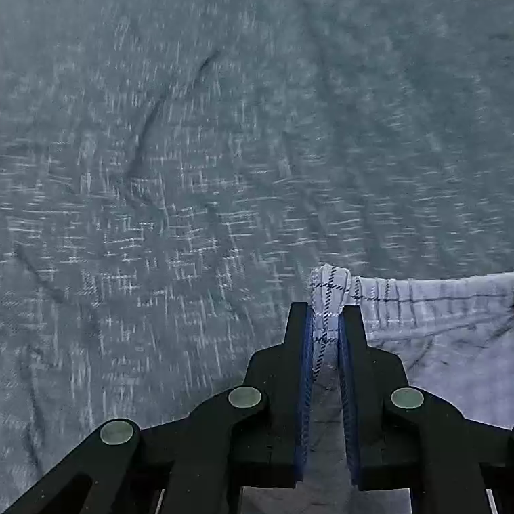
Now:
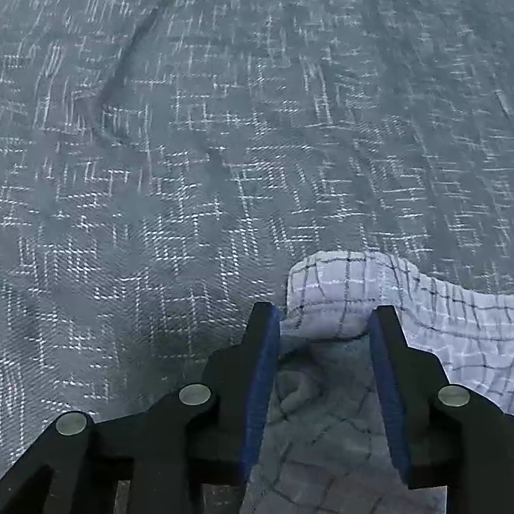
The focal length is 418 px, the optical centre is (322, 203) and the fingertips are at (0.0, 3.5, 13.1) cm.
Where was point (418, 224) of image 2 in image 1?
[357, 245]
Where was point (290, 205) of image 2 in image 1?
[263, 238]
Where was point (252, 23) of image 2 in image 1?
[230, 105]
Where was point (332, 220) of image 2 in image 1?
[293, 246]
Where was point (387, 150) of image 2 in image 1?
[333, 194]
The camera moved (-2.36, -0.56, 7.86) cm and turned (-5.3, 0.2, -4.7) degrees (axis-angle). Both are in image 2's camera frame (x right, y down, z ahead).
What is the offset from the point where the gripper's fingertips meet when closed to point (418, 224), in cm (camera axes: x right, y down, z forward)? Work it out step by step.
Same point in image 1: (357, 245)
Lens distortion: small
Corrected for the turn = (357, 245) rotated by (5.3, -0.2, 4.7) degrees = (353, 209)
Parallax in x = 353 - 418 = -65 px
Pixels from centre = 353 - 322 = 31 px
Depth = (focal length · move right - pixels from centre · move ahead) / parallax = (418 · (-2.36) - 31 · 7.86) / (-65) = (-986.48 - 243.66) / (-65) = -1230.14 / (-65) = 18.9 cm
Right of the camera = (x - centre x) · depth / focal length = (418 - 322) · 18.9 / 418 = 4.3 cm
Down from the camera = (y - centre y) · depth / focal length = (224 - 203) · 18.9 / 418 = 0.9 cm
Offset = (right, down, depth) - fingertips = (4.3, 0.9, 18.9) - (0.0, 3.5, 13.1) = (4.3, -2.6, 5.8) cm
Between the fingers? no
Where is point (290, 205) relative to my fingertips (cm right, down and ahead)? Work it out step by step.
Same point in image 1: (263, 238)
Lens distortion: small
Corrected for the turn = (263, 238) rotated by (5.3, -0.2, 4.7) degrees = (261, 194)
Parallax in x = 261 - 290 = -29 px
Pixels from centre = 261 - 322 = -61 px
Depth = (focal length · move right - pixels from centre · move ahead) / parallax = (418 · (-2.36) - (-61) · 7.86) / (-29) = (-986.48 - (-479.46)) / (-29) = -507.02 / (-29) = 17.5 cm
Right of the camera = (x - centre x) · depth / focal length = (290 - 322) · 17.5 / 418 = -1.3 cm
Down from the camera = (y - centre y) · depth / focal length = (205 - 203) · 17.5 / 418 = 0.1 cm
Offset = (right, down, depth) - fingertips = (-1.3, 0.1, 17.5) - (0.0, 3.5, 13.1) = (-1.3, -3.4, 4.4) cm
Between the fingers? no
